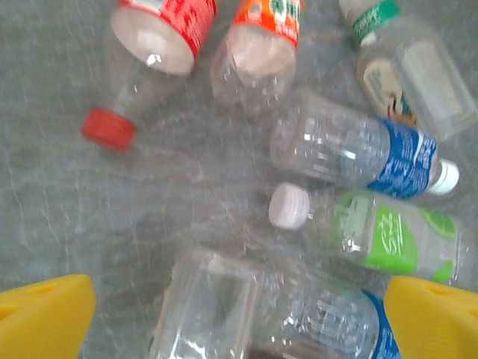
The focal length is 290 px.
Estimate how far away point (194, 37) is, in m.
0.20
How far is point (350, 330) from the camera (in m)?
0.20
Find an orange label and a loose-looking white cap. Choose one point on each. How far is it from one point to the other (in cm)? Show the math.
Orange label: at (276, 15), depth ≈ 20.9 cm
Loose-looking white cap: at (289, 206), depth ≈ 20.5 cm
Gap in the image plane ≈ 13.6 cm
Depth gap = 20.9 - 20.5 = 0.4 cm
Straight-line distance = √(gap in the image plane² + depth gap²) = √(13.6² + 0.4²) = 13.6 cm
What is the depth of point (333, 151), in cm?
21.0
